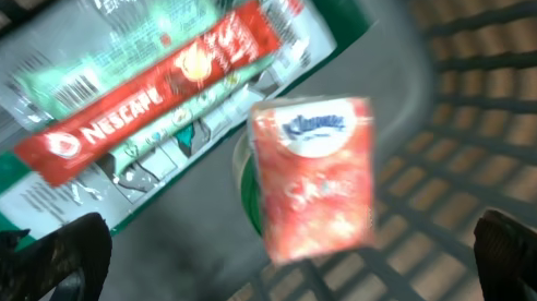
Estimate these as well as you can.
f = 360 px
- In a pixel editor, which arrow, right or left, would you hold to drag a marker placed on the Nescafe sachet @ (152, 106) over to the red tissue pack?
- Right.
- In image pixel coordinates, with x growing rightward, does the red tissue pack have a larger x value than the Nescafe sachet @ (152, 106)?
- Yes.
